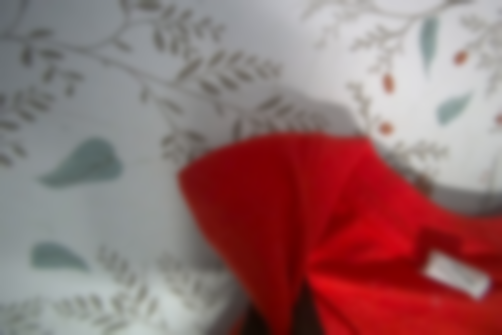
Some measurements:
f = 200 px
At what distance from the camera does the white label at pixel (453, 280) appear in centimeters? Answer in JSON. {"estimate_cm": 10}
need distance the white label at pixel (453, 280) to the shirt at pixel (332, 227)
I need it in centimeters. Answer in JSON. {"estimate_cm": 7}
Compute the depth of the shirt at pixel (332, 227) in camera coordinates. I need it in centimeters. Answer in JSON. {"estimate_cm": 10}
